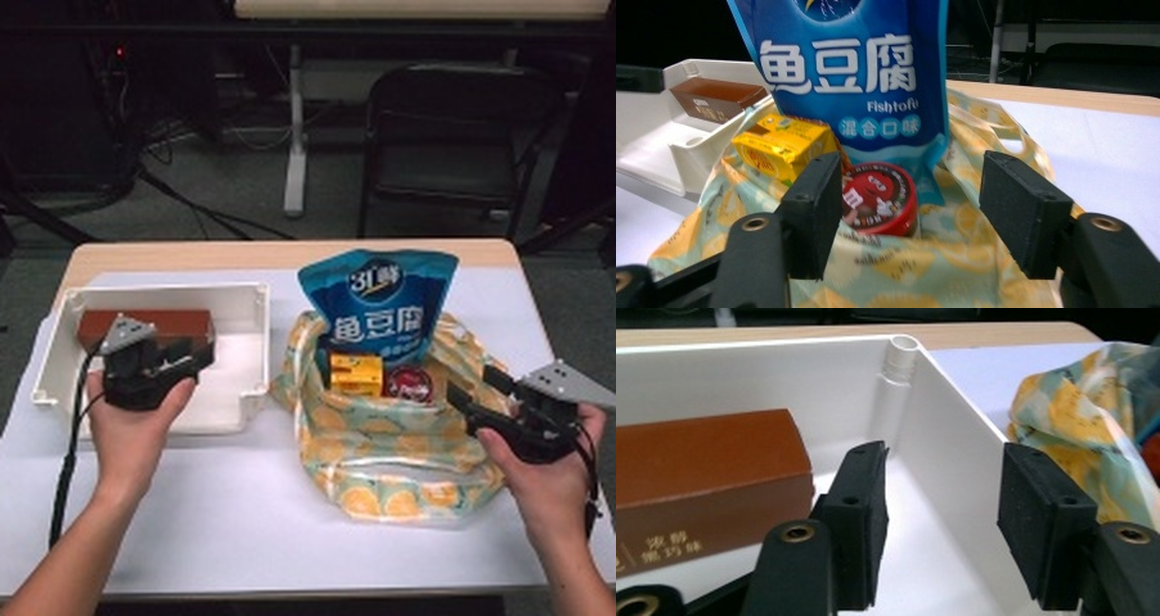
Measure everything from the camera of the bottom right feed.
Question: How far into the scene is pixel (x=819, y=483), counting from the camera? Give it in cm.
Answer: About 25.3 cm

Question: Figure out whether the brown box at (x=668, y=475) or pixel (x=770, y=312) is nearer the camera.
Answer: The brown box at (x=668, y=475)

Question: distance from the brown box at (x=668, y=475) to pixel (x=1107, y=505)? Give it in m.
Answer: About 0.202 m

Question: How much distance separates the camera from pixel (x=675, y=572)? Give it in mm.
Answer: About 197 mm

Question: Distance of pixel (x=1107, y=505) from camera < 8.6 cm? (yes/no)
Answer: No

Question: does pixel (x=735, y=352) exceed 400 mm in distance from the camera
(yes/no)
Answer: No

